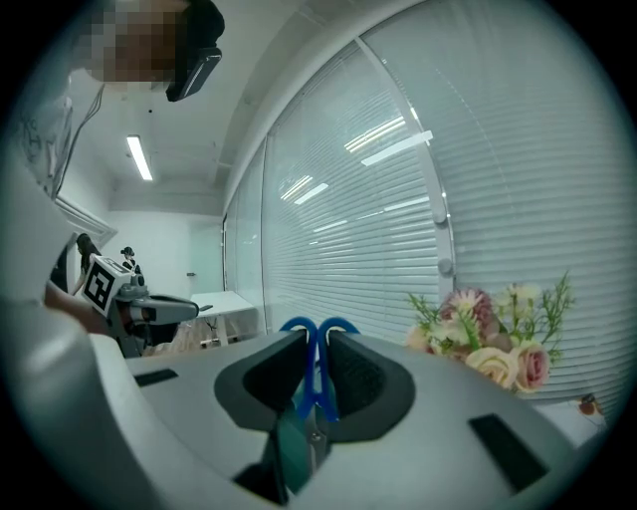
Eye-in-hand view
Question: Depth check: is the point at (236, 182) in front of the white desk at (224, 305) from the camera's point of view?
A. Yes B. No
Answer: B.

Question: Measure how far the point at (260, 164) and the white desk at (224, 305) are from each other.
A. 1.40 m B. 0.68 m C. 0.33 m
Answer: A.

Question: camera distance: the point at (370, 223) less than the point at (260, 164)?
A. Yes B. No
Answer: A.

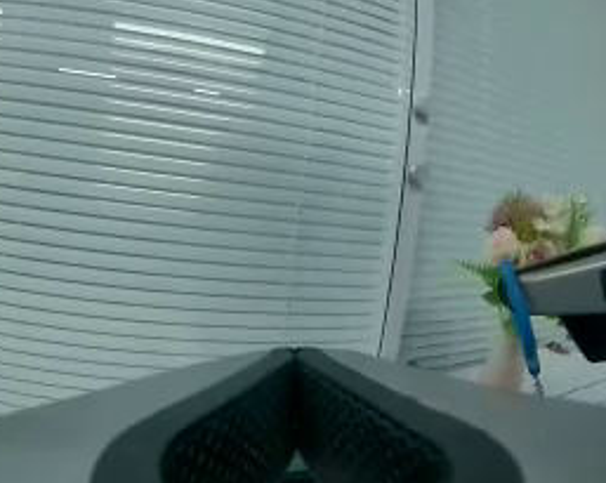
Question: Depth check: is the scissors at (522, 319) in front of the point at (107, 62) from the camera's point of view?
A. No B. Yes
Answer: B.

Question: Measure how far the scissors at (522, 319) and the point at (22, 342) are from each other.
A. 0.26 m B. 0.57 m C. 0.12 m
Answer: B.

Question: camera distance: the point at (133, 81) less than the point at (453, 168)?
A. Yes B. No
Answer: A.

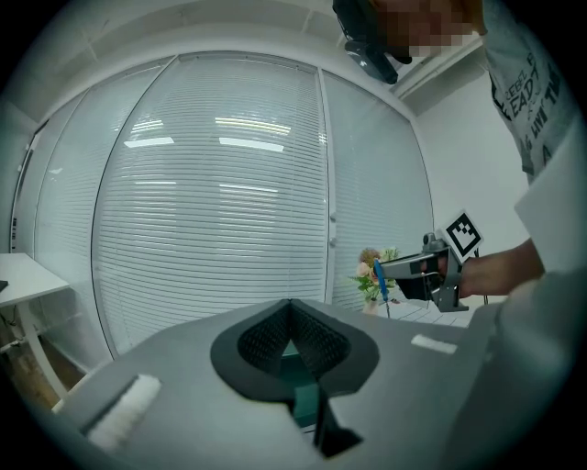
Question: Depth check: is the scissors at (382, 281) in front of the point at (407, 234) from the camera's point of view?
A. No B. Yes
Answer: B.

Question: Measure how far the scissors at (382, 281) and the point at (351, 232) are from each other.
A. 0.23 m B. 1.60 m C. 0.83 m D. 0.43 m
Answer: D.

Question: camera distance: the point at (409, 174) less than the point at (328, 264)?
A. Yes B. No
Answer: B.

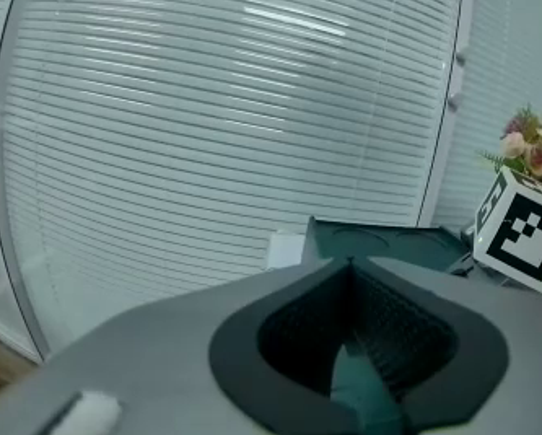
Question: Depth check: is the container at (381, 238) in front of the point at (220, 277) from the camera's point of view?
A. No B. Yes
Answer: B.

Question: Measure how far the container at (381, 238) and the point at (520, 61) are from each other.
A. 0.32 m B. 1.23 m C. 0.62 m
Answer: C.

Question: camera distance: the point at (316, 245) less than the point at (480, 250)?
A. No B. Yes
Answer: A.

